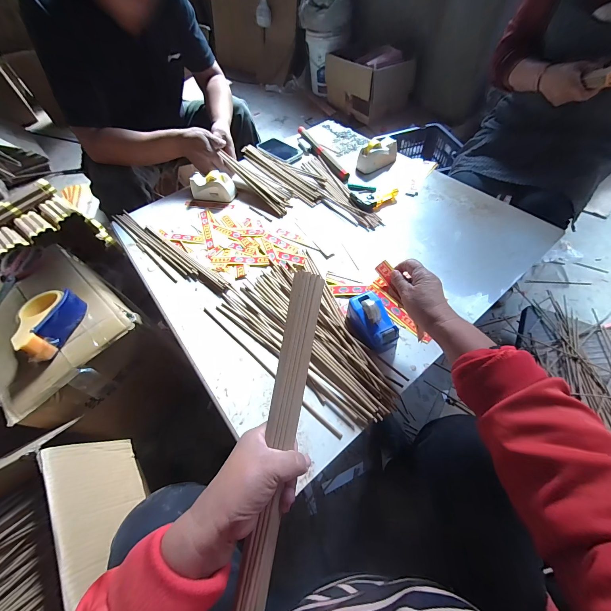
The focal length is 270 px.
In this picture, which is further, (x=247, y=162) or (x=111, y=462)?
(x=247, y=162)

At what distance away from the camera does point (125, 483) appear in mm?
500

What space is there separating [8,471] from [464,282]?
2.905 ft

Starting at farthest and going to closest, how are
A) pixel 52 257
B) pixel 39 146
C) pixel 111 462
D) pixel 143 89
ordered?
1. pixel 39 146
2. pixel 143 89
3. pixel 52 257
4. pixel 111 462

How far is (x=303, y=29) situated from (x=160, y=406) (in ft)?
7.67

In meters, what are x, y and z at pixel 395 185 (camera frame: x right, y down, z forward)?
(0.243, -0.325, 0.724)

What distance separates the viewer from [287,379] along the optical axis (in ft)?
0.90

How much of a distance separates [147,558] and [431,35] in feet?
7.19

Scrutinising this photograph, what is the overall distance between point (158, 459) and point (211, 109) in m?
1.08

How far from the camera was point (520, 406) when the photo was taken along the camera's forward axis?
26.4 centimetres

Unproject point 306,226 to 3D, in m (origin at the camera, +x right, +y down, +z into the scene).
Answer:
(0.002, -0.195, 0.661)

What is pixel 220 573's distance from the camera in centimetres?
22.9

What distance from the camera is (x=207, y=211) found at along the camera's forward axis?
2.358ft

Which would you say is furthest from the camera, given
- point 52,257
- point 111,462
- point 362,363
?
point 52,257

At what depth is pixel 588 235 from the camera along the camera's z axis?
1104 mm

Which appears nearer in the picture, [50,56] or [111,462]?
[111,462]

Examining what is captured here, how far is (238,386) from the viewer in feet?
1.50

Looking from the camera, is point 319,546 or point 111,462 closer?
point 111,462

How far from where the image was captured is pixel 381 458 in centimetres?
72.1

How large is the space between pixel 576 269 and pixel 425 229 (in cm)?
84.7

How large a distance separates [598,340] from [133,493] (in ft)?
3.97

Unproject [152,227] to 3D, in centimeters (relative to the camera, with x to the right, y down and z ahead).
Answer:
(-39.0, -19.8, 68.1)

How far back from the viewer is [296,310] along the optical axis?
0.28 meters
